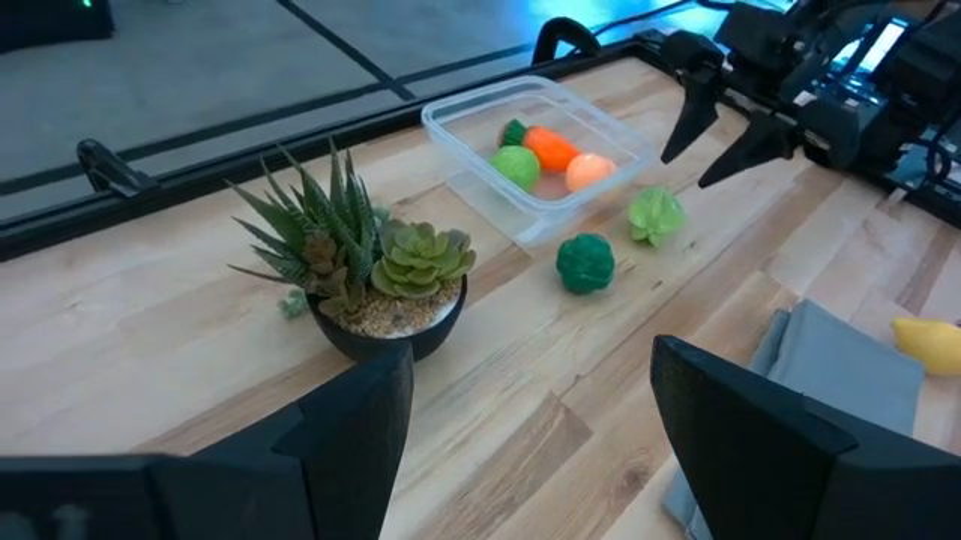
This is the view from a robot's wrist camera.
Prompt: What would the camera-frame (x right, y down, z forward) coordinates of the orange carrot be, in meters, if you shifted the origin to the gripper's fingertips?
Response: (0.041, -0.160, 0.387)

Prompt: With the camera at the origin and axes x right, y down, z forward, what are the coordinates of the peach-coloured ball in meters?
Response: (0.100, -0.101, 0.455)

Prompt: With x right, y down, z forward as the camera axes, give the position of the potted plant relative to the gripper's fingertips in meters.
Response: (-0.074, -0.023, 0.185)

